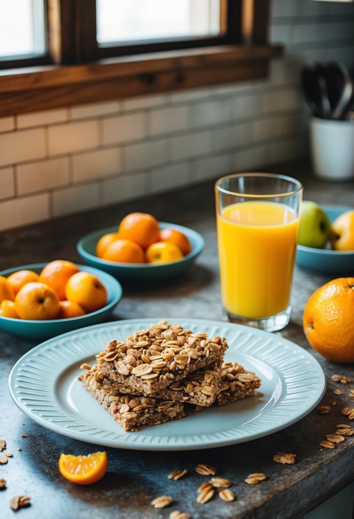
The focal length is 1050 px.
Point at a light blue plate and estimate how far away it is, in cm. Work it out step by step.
Pixel: (188, 432)
Opposite edges: (9, 387), (323, 387)
Size in pixels = 323 - 9 = 314 px
Actual size ~ 26.9 cm
Distance = focal length * actual size / size in pixels = 1050 * 26.9 / 314 = 90.0 cm
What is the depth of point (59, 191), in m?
1.370
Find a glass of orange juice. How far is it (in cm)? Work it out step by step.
Pixel: (257, 246)
Opposite edges: (257, 173), (257, 327)
Size in pixels = 327 - 173 = 154 px
Actual size ~ 15.4 cm
Distance = focal length * actual size / size in pixels = 1050 * 15.4 / 154 = 105.0 cm
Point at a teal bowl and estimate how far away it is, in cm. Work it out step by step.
Pixel: (140, 268)
Opposite edges: (82, 257), (199, 254)
Size in pixels = sqrt((199 - 82)**2 + (257 - 254)**2) = 117 px
Actual size ~ 12.9 cm
Distance = focal length * actual size / size in pixels = 1050 * 12.9 / 117 = 115.8 cm
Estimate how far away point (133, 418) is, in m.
0.857
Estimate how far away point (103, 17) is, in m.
1.383
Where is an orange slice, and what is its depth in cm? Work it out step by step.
Pixel: (83, 467)
Opposite edges: (59, 469), (107, 465)
Size in pixels = sqrt((107 - 59)**2 + (469 - 465)**2) = 48 px
Actual size ~ 3.8 cm
Distance = focal length * actual size / size in pixels = 1050 * 3.8 / 48 = 83.1 cm
